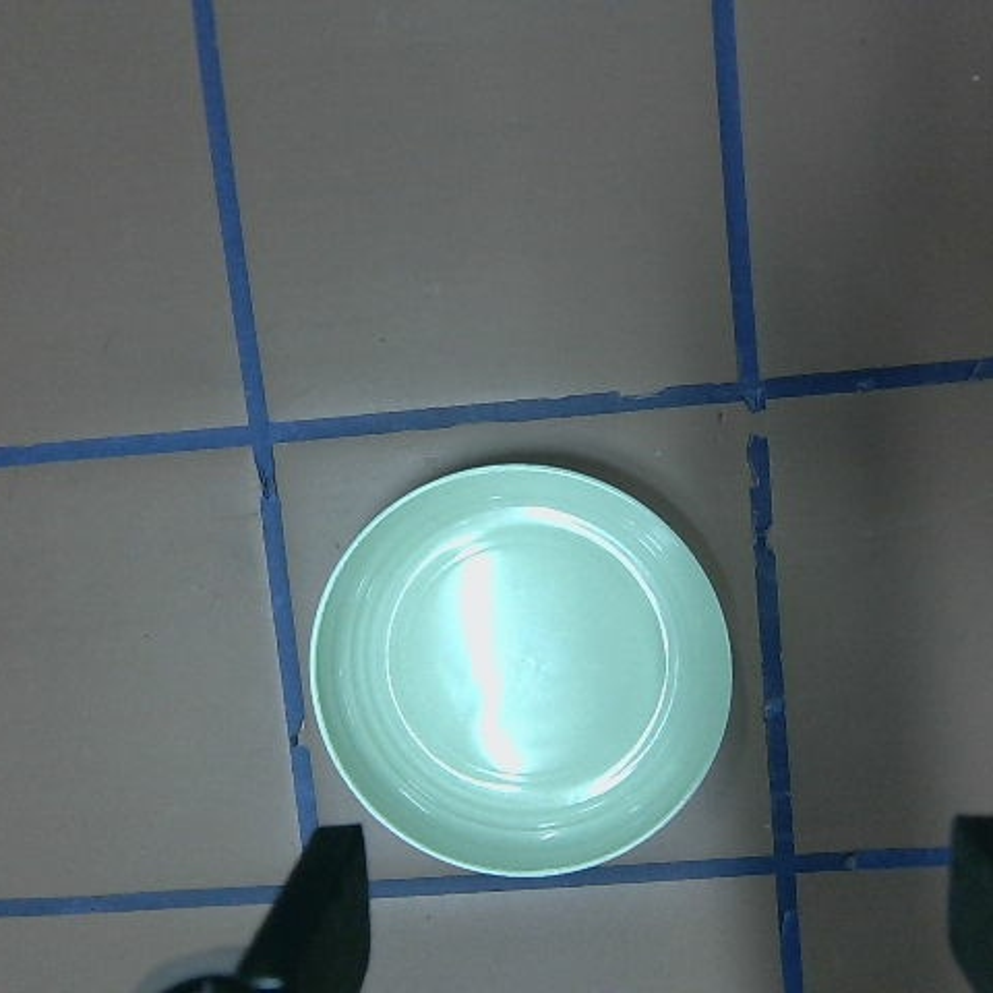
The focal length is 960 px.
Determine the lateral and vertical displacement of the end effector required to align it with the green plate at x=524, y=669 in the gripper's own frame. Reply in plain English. Aligning the claw with the green plate at x=524, y=669 in the end effector's frame takes 3.9 centimetres to the left and 6.1 centimetres down.
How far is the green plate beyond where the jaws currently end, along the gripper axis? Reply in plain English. Along the gripper's pointing direction, the green plate lies ahead of the fingertips by 31.5 centimetres.
